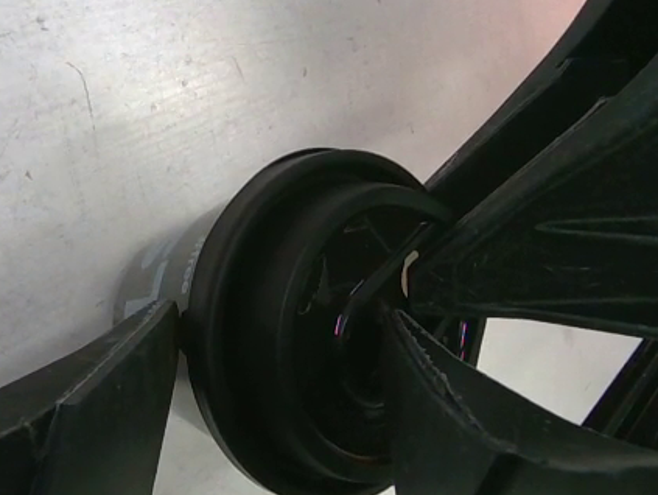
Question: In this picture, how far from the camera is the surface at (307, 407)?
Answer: about 5.3 inches

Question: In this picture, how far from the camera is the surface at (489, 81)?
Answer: about 14.5 inches

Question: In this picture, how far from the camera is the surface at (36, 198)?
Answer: about 7.8 inches

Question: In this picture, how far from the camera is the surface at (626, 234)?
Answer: about 5.3 inches

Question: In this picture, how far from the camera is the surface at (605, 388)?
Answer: about 16.8 inches

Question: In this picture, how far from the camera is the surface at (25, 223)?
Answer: about 7.7 inches

